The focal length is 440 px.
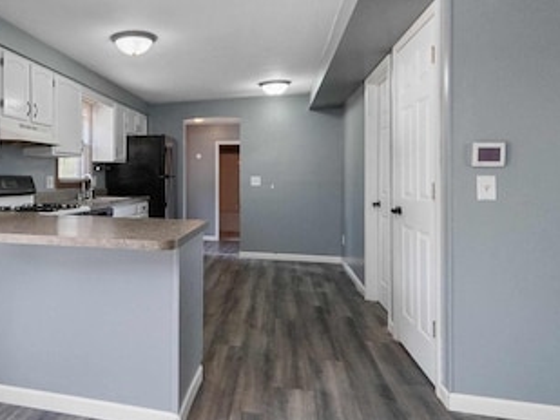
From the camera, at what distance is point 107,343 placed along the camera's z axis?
1977 mm

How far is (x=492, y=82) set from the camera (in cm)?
251

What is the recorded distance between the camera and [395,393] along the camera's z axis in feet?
8.81

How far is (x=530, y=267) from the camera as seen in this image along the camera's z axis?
2.54 metres

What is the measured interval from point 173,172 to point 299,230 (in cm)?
195

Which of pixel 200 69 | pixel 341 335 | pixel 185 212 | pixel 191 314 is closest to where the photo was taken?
pixel 191 314

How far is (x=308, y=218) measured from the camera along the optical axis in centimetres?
636

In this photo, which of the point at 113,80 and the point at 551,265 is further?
the point at 113,80

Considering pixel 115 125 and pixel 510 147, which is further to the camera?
pixel 115 125

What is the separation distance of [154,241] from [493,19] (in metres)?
2.01

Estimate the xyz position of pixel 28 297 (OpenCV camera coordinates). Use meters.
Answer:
(-1.28, 0.45, 1.98)

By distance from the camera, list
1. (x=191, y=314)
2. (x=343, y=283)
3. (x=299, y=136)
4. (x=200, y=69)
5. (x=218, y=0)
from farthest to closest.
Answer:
(x=299, y=136), (x=343, y=283), (x=200, y=69), (x=218, y=0), (x=191, y=314)

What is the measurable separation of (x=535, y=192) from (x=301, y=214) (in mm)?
3951

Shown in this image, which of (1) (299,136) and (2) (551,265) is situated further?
(1) (299,136)

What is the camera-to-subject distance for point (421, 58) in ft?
9.70

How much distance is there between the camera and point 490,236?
254cm

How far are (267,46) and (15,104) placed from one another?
2138mm

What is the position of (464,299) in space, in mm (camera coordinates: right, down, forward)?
(856, 446, 2560)

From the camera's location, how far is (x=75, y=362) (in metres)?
1.99

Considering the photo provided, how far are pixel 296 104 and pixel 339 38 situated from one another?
294 centimetres

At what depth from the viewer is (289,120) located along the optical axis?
6.24 metres

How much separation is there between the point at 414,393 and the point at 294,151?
406 centimetres

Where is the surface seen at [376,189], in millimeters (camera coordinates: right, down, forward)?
(808, -208, 4583)
